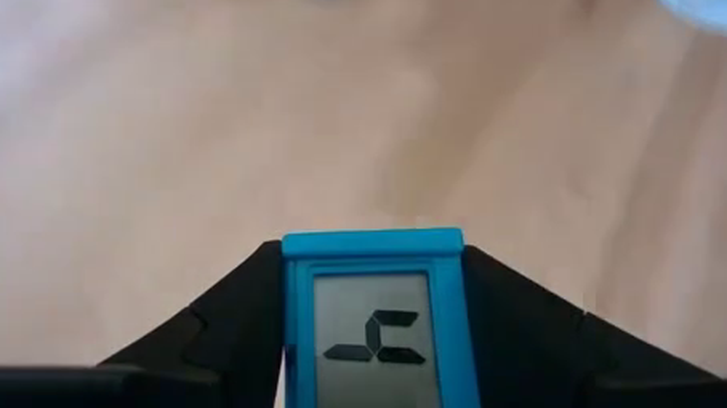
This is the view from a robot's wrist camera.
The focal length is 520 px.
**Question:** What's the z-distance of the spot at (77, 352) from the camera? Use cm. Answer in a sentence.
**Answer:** The spot at (77, 352) lies at roughly 27.0 centimetres from the camera.

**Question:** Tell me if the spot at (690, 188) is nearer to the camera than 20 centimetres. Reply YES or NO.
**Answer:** NO

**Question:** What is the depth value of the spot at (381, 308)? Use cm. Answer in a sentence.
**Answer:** The depth of the spot at (381, 308) is 9.2 centimetres.

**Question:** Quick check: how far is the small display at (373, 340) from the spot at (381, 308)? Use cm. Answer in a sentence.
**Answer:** Measured point to point, the small display at (373, 340) and the spot at (381, 308) are 0.6 centimetres apart.

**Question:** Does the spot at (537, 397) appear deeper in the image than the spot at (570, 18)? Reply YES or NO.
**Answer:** NO

